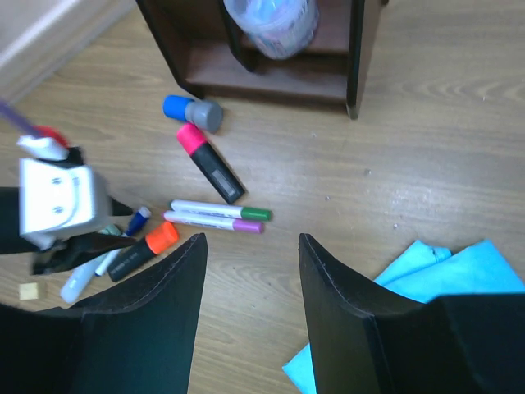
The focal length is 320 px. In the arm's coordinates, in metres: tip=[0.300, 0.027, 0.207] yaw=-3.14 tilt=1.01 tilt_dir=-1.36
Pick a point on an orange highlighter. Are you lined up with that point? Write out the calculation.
Orange highlighter: pixel (162, 237)
Where the gripper would land if lowered straight down: (317, 236)
Gap right in the image: about -0.173 m
Gap up in the image: about -0.002 m
Image right, in the arm's axes = (cos(yaw), sin(yaw)) = (cos(-3.14), sin(-3.14)) = (-1.000, -0.002)
Image up, in the arm's axes = (-sin(yaw), cos(yaw)) = (0.002, -1.000)
Move = gap right * image right + gap up * image up = -0.173 * (-1.000, -0.002) + (-0.002) * (0.002, -1.000) = (0.173, 0.002) m
Target = tip + move = (0.300, 0.027) + (0.173, 0.002) = (0.473, 0.029) m
Length of the move = sqrt(0.173^2 + 0.002^2) = 0.173 m
Lined up (within 0.02 m)? 0.173 >= 0.02, so no
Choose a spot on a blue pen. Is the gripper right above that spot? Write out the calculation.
Blue pen: pixel (141, 217)
Where the gripper would land if lowered straight down: (317, 236)
Gap right in the image: about -0.207 m
Gap up in the image: about 0.023 m
Image right, in the arm's axes = (cos(yaw), sin(yaw)) = (cos(-3.14), sin(-3.14)) = (-1.000, -0.002)
Image up, in the arm's axes = (-sin(yaw), cos(yaw)) = (0.002, -1.000)
Move = gap right * image right + gap up * image up = -0.207 * (-1.000, -0.002) + 0.023 * (0.002, -1.000) = (0.207, -0.023) m
Target = tip + move = (0.300, 0.027) + (0.207, -0.023) = (0.507, 0.004) m
Length of the move = sqrt(0.207^2 + (-0.023)^2) = 0.208 m
Lined up (within 0.02 m)? 0.208 >= 0.02, so no
